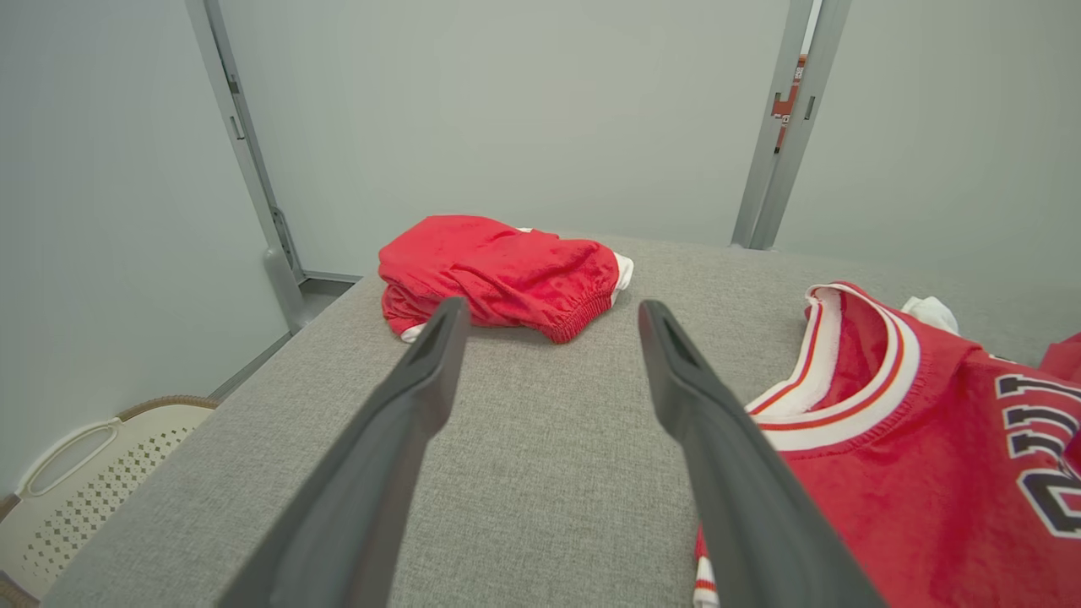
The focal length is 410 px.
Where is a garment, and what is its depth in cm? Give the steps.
Location: (538, 281)
Opposite edges: (382, 278), (629, 279)
Size in pixels = √((629 − 382)² + (279 − 278)²) = 247 px
True size ≈ 19.1 cm
Depth = focal length × true size ÷ size in pixels = 410 × 19.1 ÷ 247 = 31.7 cm
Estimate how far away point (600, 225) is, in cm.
79.3
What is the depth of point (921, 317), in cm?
27.4
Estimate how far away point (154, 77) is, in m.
0.498
